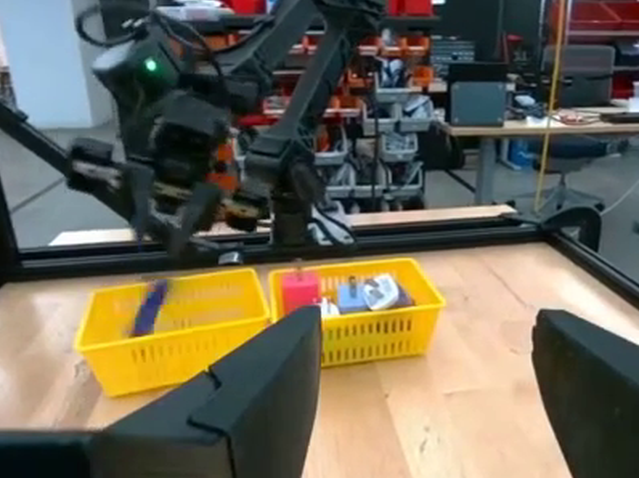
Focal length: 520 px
Question: Where do I need to move, side to side and up and down, to be pointing at the yellow tray near (366, 337) (mm)?
Answer: left by 19 millimeters, down by 186 millimeters

Question: I'd like the distance from the camera to the yellow tray near (366, 337). (in mm)
Answer: 454 millimeters

